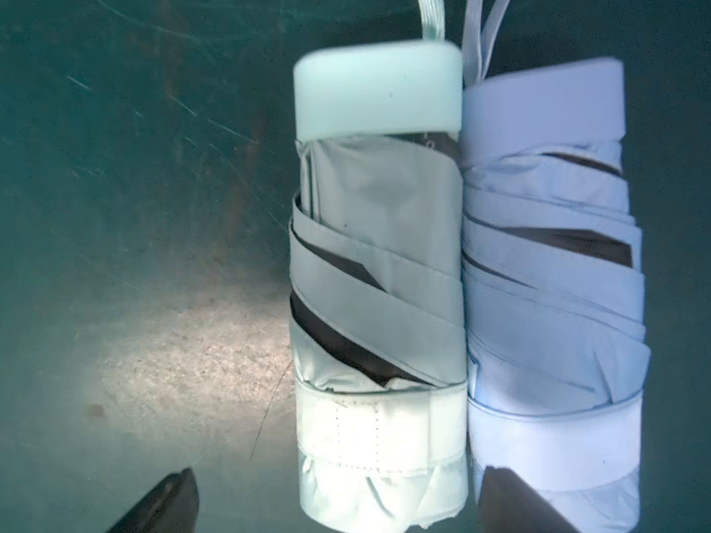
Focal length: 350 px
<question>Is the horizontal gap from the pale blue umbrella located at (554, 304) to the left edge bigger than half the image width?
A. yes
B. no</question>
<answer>A.</answer>
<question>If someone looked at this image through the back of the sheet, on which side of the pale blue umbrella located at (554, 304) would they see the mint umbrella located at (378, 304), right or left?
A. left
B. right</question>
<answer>B.</answer>
